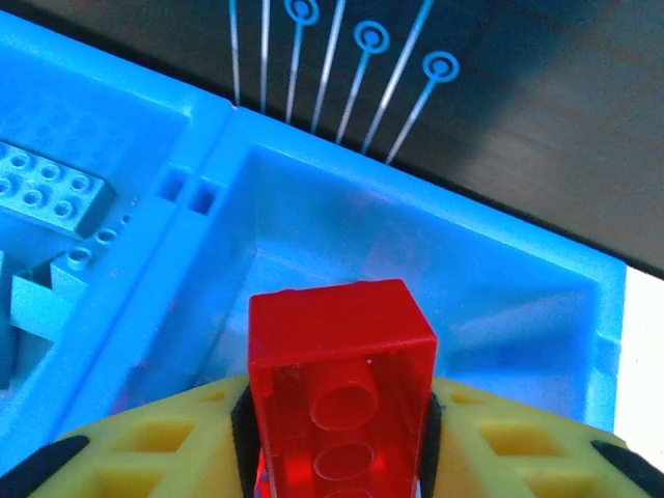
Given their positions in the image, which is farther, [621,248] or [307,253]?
[621,248]

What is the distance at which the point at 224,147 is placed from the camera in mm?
134

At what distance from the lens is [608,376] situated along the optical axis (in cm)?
13.0

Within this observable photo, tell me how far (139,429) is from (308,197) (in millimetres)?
104

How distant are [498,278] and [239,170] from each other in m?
0.107

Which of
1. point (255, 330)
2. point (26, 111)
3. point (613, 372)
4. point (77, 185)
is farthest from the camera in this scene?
point (77, 185)

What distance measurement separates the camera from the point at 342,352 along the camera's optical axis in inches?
2.79

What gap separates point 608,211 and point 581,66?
111mm

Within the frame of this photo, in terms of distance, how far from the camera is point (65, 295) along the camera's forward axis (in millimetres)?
180

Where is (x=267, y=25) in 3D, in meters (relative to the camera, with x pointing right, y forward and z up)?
(-0.034, 0.211, 0.118)

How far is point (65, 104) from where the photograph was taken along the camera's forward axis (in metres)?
0.153

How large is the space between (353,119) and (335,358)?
208 millimetres

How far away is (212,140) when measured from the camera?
0.437ft

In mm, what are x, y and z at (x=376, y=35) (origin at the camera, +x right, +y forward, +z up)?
(22, 196, 104)

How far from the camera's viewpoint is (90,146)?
7.07 inches

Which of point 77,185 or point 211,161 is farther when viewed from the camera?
point 77,185

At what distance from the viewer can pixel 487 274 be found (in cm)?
16.0
